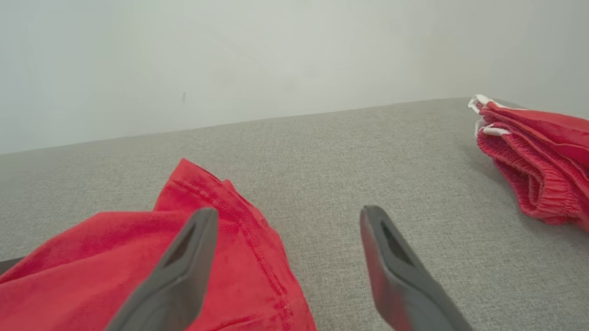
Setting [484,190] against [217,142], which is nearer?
[484,190]

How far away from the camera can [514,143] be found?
0.270 m

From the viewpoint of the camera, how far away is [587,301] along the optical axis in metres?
0.195

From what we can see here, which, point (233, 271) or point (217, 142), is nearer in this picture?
point (233, 271)

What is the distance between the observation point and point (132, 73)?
2.054 ft

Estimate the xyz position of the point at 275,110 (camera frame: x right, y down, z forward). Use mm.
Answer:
(-34, -97, 664)

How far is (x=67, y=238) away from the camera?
0.217 metres

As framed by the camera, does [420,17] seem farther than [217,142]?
Yes

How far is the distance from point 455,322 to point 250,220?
18.1 centimetres

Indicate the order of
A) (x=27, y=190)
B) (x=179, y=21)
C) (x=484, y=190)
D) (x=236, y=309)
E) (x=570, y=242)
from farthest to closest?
(x=179, y=21), (x=27, y=190), (x=484, y=190), (x=570, y=242), (x=236, y=309)

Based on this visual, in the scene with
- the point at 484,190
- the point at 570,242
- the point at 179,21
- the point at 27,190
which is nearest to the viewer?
the point at 570,242

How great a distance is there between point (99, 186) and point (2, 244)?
93mm

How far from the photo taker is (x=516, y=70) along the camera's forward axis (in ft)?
2.151

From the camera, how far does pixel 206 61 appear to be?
0.625m

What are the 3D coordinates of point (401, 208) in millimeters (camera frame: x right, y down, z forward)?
(83, 33, 278)

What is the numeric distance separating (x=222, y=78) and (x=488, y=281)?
0.536 m

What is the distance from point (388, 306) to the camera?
8.2cm

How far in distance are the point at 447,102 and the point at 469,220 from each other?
295mm

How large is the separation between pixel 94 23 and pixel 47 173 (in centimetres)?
31.0

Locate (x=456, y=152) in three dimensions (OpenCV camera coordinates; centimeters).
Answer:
(15.7, -1.2, 34.8)

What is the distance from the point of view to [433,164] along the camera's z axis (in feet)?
1.082

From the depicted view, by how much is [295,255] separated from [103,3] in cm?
54.5

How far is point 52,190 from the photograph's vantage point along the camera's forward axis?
1.154ft
